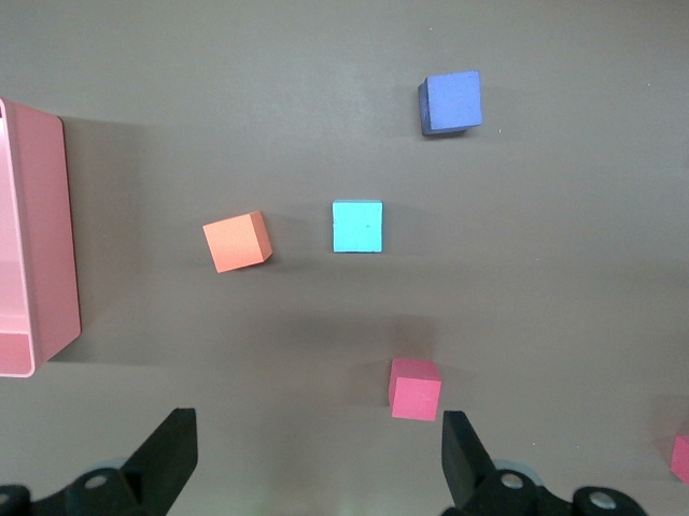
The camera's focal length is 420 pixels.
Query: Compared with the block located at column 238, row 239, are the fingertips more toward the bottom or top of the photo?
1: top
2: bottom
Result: 2: bottom
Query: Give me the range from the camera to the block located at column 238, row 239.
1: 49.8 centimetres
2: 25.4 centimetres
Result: 1: 49.8 centimetres
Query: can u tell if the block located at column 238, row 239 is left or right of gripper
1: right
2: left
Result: 2: left
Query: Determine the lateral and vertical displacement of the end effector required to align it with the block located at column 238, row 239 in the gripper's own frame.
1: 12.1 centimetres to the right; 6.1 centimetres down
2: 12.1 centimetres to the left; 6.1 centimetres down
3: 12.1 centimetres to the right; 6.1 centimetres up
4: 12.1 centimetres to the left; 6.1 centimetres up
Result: 4: 12.1 centimetres to the left; 6.1 centimetres up
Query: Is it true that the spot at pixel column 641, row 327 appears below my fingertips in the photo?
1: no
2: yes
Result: 1: no
